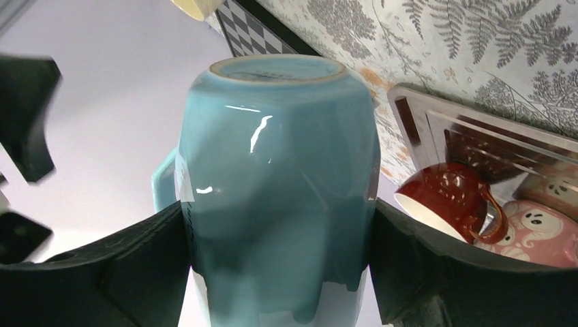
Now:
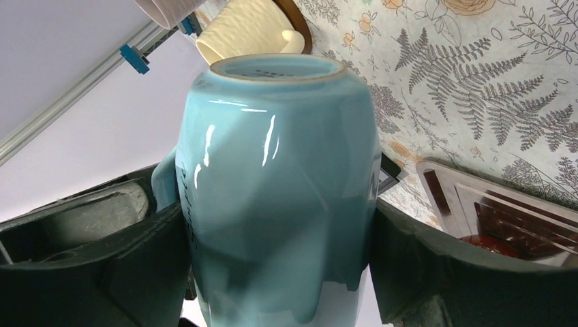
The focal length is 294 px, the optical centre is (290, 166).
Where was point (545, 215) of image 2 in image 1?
[512, 137]
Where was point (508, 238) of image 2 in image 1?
[474, 164]
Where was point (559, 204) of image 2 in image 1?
[528, 124]
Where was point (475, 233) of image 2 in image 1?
[443, 161]
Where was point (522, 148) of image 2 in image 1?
[499, 64]
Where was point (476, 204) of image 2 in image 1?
[446, 131]
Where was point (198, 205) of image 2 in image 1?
moved
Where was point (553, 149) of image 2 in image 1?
[531, 63]
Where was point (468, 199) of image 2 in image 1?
[439, 126]
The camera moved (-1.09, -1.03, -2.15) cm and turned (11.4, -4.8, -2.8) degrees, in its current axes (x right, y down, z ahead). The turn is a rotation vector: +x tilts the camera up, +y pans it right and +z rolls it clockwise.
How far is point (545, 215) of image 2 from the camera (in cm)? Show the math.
In image 1: (512, 137)
Lens distortion: small
With the camera's turn undone = (512, 137) rotated by (-11.4, 4.8, 2.8) degrees = (554, 208)
Parallax in x = 554 - 545 = 9 px, too small to triangulate
Depth ≈ 26.4 cm
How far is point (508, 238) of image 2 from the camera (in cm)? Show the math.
In image 1: (474, 164)
Lens distortion: small
With the camera's turn undone = (474, 164) rotated by (-11.4, 4.8, 2.8) degrees = (513, 235)
Parallax in x = 513 - 508 = 5 px, too small to triangulate
Depth ≈ 34.9 cm
